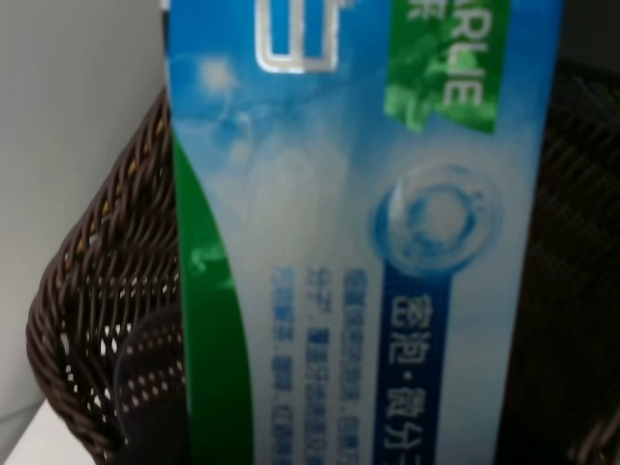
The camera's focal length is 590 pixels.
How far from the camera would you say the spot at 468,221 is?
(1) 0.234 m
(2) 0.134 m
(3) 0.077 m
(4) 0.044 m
3
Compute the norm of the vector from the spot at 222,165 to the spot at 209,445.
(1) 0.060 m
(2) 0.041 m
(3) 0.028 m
2
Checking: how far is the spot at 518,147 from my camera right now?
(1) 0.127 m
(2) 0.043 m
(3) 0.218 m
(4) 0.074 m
4
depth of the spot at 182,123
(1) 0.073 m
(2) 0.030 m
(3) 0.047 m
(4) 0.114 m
1
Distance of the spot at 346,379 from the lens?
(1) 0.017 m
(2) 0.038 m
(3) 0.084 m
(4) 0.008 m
3
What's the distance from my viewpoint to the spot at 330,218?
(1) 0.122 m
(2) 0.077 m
2
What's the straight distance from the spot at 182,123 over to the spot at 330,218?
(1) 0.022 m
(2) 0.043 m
1
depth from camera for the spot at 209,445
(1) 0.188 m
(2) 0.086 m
2
